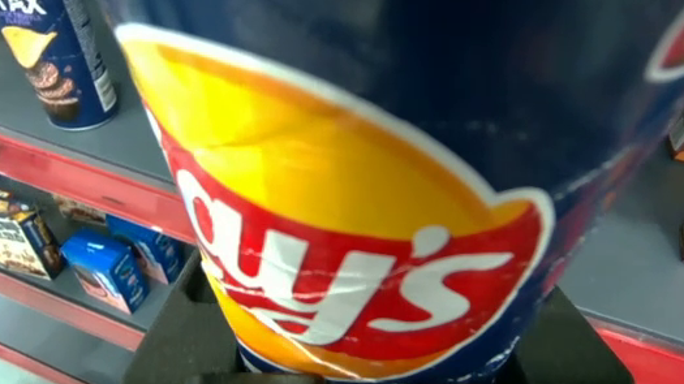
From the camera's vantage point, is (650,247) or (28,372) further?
(28,372)

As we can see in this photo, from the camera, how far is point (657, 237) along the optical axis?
1.147 feet

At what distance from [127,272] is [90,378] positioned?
52.5 centimetres

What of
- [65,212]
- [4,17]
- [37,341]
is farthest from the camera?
[37,341]

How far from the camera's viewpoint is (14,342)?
1014 mm

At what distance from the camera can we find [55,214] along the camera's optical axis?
26.84 inches

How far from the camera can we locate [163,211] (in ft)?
1.186

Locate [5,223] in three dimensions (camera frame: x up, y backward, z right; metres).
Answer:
(-0.048, -0.627, -0.518)

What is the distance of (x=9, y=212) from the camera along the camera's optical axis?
0.628m

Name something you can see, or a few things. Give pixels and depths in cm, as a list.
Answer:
- standing can (44,31): 32.5 cm

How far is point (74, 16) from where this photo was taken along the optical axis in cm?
33.1

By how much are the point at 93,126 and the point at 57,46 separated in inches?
3.07

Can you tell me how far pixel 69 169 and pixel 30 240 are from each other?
1.240 feet

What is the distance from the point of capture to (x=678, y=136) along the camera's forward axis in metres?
0.409

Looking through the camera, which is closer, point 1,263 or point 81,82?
point 81,82

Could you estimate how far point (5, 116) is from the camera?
395 millimetres

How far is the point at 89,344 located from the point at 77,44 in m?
0.920

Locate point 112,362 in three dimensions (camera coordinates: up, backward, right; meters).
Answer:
(-0.407, -0.988, -0.546)
